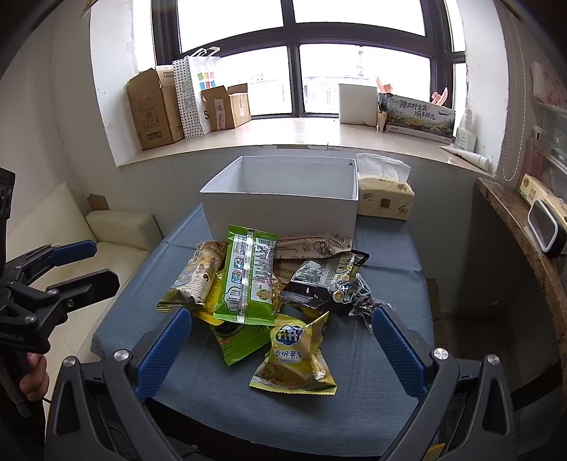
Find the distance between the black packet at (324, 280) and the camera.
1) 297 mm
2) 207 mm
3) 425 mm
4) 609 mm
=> 1)
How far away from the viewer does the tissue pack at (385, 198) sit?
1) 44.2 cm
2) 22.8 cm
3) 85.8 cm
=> 1)
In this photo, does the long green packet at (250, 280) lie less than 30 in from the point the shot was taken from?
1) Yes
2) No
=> 1)
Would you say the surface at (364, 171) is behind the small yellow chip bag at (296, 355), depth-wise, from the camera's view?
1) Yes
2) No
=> 1)
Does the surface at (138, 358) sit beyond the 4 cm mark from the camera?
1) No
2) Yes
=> 2)
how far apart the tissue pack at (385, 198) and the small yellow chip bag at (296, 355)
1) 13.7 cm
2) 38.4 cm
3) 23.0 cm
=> 2)
